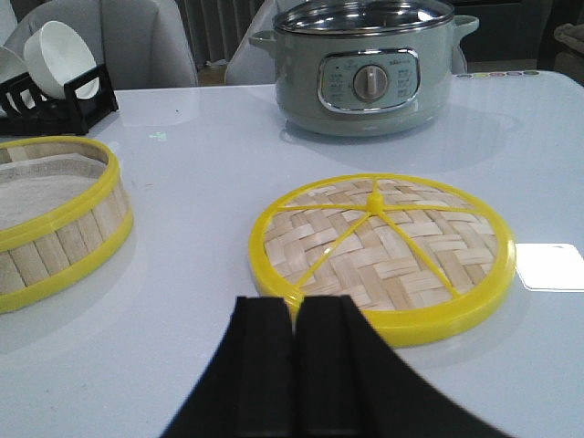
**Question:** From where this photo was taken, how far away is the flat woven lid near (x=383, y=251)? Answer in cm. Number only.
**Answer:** 34.0

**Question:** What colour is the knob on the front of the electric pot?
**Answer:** The knob is grey.

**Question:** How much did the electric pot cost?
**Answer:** Can't tell from the photo

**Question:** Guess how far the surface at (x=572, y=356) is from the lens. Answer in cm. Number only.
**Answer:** 28.9

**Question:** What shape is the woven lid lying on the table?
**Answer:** Round and flat

